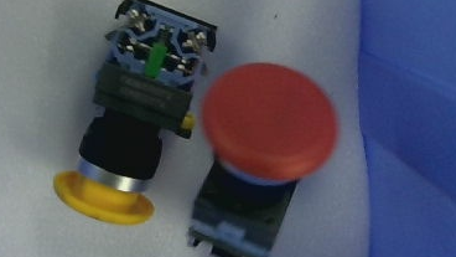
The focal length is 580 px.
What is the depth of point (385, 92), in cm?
21.3
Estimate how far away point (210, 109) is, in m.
0.192
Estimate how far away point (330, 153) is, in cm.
18.8
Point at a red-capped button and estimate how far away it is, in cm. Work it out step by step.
Pixel: (271, 126)
Edges: (208, 91), (331, 152)
Span in pixels = √((331 - 208)² + (152 - 91)²) = 137 px
Physical span ≈ 4.5 cm
Depth = focal length × physical span / span in pixels = 580 × 4.5 / 137 = 19.1 cm
